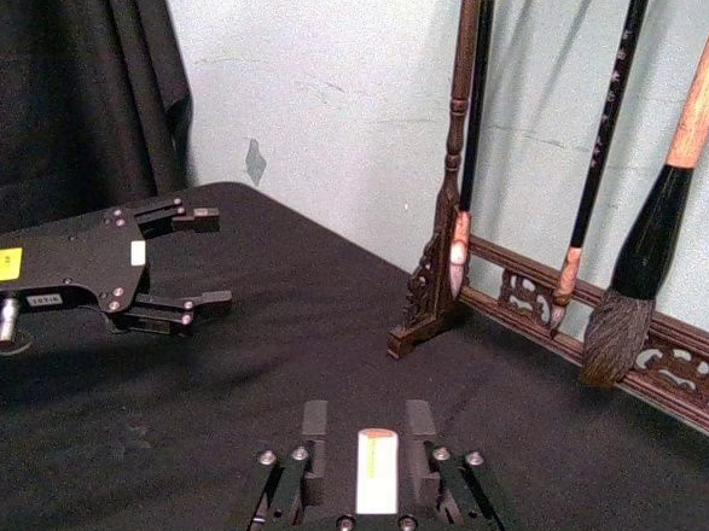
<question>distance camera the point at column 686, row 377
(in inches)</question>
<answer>It's 11 in away.</answer>
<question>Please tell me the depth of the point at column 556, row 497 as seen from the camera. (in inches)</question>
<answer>I'd say 12 in.</answer>
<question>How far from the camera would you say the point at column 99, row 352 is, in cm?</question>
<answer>I'd say 42 cm.</answer>
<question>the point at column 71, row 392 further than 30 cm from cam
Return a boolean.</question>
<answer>true</answer>
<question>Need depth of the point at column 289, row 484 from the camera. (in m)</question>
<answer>Maybe 0.12 m.</answer>
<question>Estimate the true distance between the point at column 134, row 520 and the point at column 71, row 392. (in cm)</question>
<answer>Just about 14 cm.</answer>
